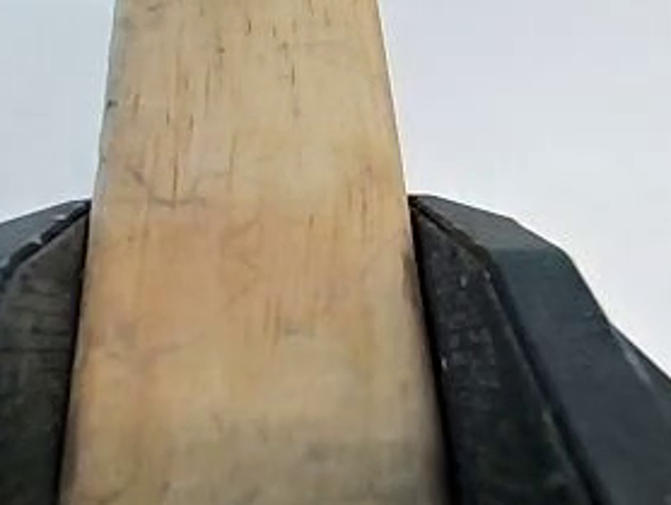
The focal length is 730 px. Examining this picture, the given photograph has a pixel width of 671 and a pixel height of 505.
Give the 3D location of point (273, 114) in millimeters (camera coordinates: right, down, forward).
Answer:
(-8, -19, 100)

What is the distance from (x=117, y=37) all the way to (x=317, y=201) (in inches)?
1.60

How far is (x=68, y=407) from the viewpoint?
78 mm

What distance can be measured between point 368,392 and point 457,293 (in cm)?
1.4

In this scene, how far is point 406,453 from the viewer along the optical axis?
0.258 ft

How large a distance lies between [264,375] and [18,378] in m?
0.026

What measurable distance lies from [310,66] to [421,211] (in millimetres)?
28

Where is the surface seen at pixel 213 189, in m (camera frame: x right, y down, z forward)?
(-0.016, -0.008, 0.092)

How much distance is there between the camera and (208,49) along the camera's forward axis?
0.342 ft

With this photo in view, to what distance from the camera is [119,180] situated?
92 mm

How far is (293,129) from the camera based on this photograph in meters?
0.099

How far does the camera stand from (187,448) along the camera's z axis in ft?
0.249

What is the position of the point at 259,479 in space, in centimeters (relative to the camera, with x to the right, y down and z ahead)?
(-0.8, 2.3, 7.5)

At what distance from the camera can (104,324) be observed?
0.082 m

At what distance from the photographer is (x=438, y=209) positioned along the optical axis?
0.306ft

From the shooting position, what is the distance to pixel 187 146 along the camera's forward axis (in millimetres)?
96
